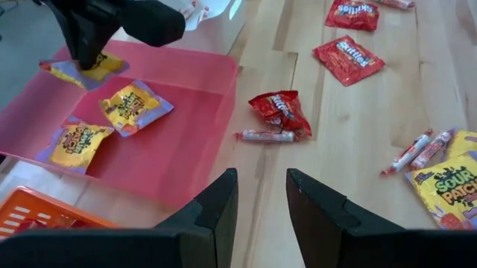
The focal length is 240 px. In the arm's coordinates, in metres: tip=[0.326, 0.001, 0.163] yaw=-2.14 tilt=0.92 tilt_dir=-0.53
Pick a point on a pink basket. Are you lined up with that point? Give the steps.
Pink basket: pixel (154, 163)
Where the gripper would land, going straight down: (260, 241)
Error right in the picture ~ -0.130 m
Error up in the picture ~ 0.094 m
Picture right, in the arm's axes = (cos(yaw), sin(yaw)) = (cos(-2.14), sin(-2.14)) = (-0.539, -0.842)
Picture up, in the arm's axes = (-sin(yaw), cos(yaw)) = (0.842, -0.539)
Move = error right * picture right + error up * picture up = -0.130 * (-0.539, -0.842) + 0.094 * (0.842, -0.539) = (0.149, 0.059) m
New position = tip + move = (0.326, 0.001) + (0.149, 0.059) = (0.475, 0.060) m
Length of the move = sqrt(0.149**2 + 0.059**2) = 0.160 m
Lined up (within 0.02 m)? 0.160 >= 0.02, so no
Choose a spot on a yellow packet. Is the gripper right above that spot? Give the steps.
Yellow packet: pixel (444, 182)
Where the gripper would land, going straight down: (260, 241)
Error right in the picture ~ 0.194 m
Error up in the picture ~ 0.051 m
Picture right, in the arm's axes = (cos(yaw), sin(yaw)) = (cos(-2.14), sin(-2.14)) = (-0.539, -0.842)
Picture up, in the arm's axes = (-sin(yaw), cos(yaw)) = (0.842, -0.539)
Move = error right * picture right + error up * picture up = 0.194 * (-0.539, -0.842) + 0.051 * (0.842, -0.539) = (-0.062, -0.191) m
New position = tip + move = (0.326, 0.001) + (-0.062, -0.191) = (0.264, -0.190) m
Length of the move = sqrt((-0.062)**2 + (-0.191)**2) = 0.201 m
Lined up (within 0.02 m)? 0.201 >= 0.02, so no
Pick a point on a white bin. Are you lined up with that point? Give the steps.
White bin: pixel (209, 36)
Where the gripper would land, going straight down: (260, 241)
Error right in the picture ~ -0.062 m
Error up in the picture ~ 0.262 m
Picture right, in the arm's axes = (cos(yaw), sin(yaw)) = (cos(-2.14), sin(-2.14)) = (-0.539, -0.842)
Picture up, in the arm's axes = (-sin(yaw), cos(yaw)) = (0.842, -0.539)
Move = error right * picture right + error up * picture up = -0.062 * (-0.539, -0.842) + 0.262 * (0.842, -0.539) = (0.254, -0.089) m
New position = tip + move = (0.326, 0.001) + (0.254, -0.089) = (0.580, -0.088) m
Length of the move = sqrt(0.254**2 + (-0.089)**2) = 0.269 m
Lined up (within 0.02 m)? 0.269 >= 0.02, so no
